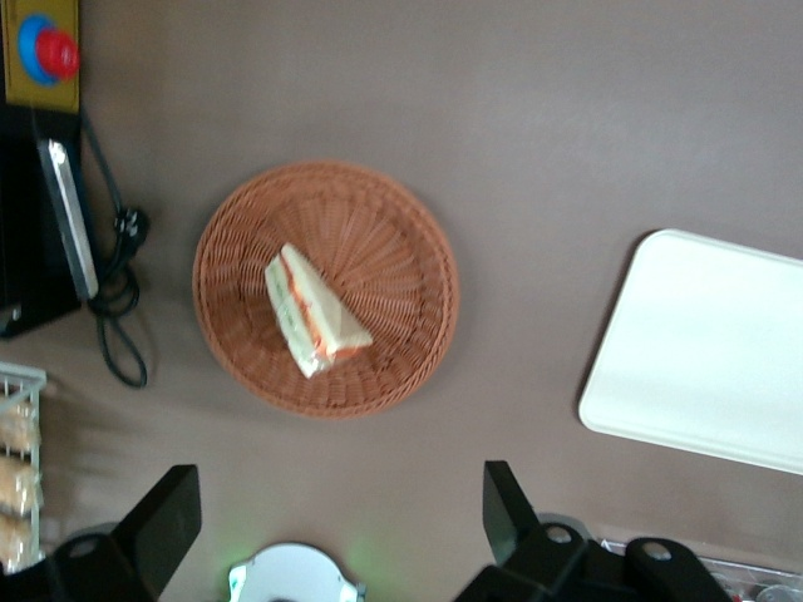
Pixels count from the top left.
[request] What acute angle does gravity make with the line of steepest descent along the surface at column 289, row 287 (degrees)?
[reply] 45 degrees
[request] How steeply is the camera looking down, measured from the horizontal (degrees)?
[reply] 74 degrees
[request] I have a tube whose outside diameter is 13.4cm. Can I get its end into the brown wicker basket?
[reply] Yes
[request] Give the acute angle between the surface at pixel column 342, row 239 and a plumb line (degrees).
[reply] 88 degrees
